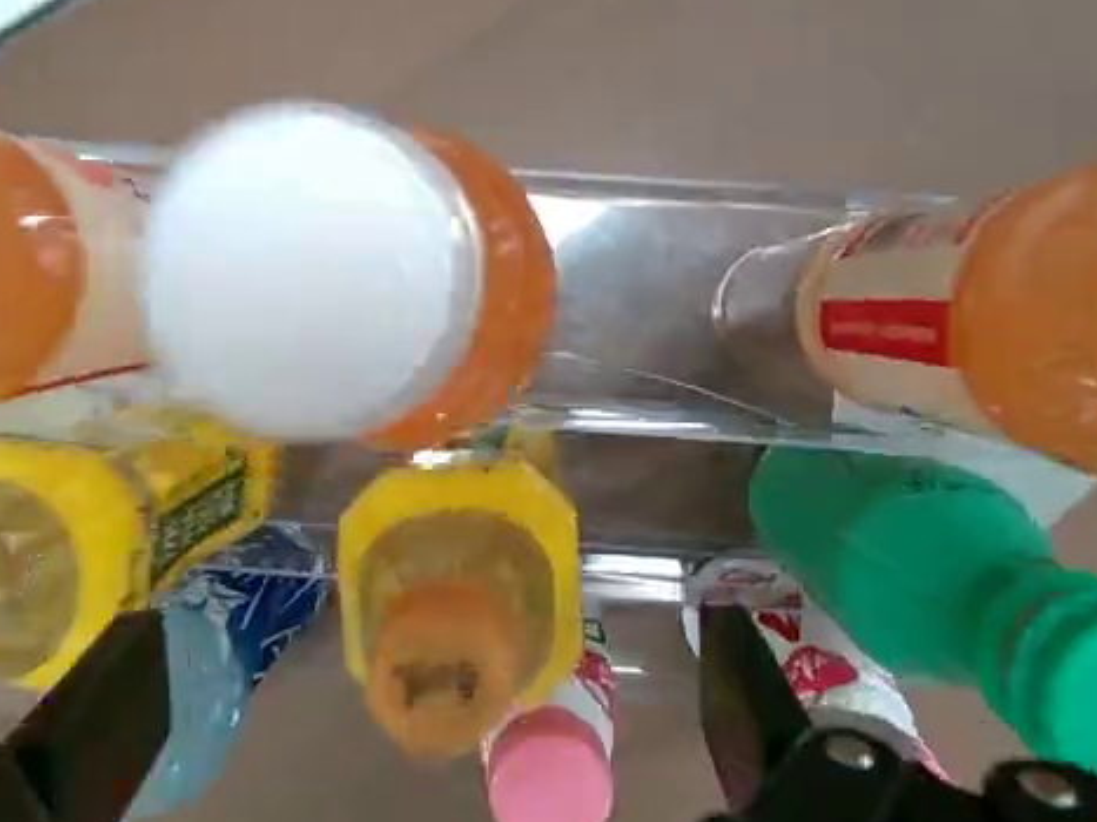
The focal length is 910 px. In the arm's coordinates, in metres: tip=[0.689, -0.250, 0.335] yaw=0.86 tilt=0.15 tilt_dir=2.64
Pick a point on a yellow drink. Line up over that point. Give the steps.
Yellow drink: at (449, 607)
Going straight down, the gripper lands at: (457, 557)
Offset right in the picture ≈ 0.000 m
Offset up in the picture ≈ -0.004 m
Picture right, in the arm's axes = (cos(yaw), sin(yaw)) = (cos(0.86), sin(0.86)) = (0.652, 0.758)
Picture up, in the arm's axes = (-sin(yaw), cos(yaw)) = (-0.758, 0.652)
Move = offset right × picture right + offset up × picture up = 0.000 × (0.652, 0.758) + (-0.004) × (-0.758, 0.652) = (0.003, -0.003) m
Goal = tip + move = (0.689, -0.250) + (0.003, -0.003) = (0.692, -0.253) m
Length of the move = √(0.003² + (-0.003)²) = 0.004 m
Lined up before moving (within 0.02 m)? 0.004 < 0.02, so yes
